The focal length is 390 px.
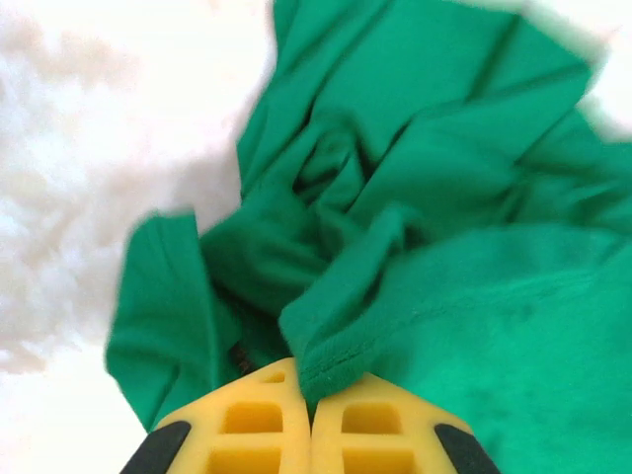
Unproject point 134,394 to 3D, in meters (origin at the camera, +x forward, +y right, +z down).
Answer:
(0.182, -0.083, 0.073)

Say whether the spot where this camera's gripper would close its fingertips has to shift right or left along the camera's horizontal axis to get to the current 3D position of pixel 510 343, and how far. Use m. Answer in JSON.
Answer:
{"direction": "right", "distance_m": 0.071}

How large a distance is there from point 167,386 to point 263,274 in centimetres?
6.8

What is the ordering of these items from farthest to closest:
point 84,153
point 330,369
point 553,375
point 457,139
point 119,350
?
point 84,153
point 457,139
point 119,350
point 553,375
point 330,369

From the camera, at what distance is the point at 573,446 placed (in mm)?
147

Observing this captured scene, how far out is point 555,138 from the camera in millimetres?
217

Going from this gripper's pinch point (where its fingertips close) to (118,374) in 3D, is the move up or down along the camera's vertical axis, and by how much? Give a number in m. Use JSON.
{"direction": "down", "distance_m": 0.030}

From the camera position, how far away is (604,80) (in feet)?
0.794

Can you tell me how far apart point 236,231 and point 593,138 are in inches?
8.06

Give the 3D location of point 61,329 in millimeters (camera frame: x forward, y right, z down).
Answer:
(230, -148, 53)

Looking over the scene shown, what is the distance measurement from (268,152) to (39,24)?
0.624 ft

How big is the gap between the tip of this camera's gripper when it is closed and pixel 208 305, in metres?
0.096

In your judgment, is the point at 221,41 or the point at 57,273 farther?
the point at 221,41

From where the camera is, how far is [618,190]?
0.192m

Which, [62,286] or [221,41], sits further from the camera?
[221,41]

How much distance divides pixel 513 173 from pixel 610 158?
0.164 feet

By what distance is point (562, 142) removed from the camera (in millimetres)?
216

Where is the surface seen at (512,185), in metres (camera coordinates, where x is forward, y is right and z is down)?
(0.208, 0.109, -0.030)

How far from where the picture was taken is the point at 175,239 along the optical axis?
191 millimetres

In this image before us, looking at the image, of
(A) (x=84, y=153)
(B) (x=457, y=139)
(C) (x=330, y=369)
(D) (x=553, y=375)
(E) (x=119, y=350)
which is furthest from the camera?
(A) (x=84, y=153)

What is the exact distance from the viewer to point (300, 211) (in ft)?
0.689

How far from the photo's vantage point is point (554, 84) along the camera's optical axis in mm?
215

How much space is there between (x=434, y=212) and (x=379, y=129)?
0.059 m

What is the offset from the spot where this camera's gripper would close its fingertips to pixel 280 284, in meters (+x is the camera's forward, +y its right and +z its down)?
(0.093, -0.014, -0.013)

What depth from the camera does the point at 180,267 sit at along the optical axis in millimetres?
187

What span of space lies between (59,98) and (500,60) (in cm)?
28.0

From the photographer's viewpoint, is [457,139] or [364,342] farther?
[457,139]
